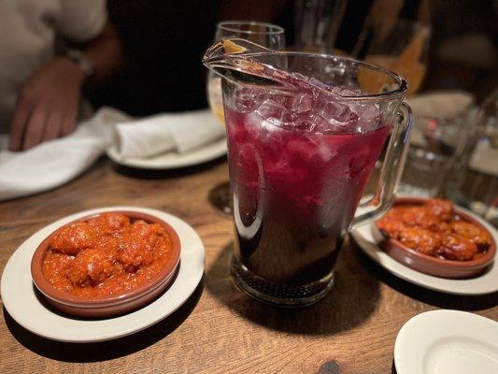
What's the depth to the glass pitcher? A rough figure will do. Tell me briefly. Estimated at 446 millimetres.
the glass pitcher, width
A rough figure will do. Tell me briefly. Something like 148 millimetres.
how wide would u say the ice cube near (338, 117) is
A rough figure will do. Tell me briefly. Probably around 29 millimetres.
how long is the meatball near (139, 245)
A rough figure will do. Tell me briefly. Roughly 48 millimetres.
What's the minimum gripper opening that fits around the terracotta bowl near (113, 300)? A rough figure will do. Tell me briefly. Somewhere near 114 millimetres.
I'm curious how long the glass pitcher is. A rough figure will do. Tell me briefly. 216 millimetres end to end.
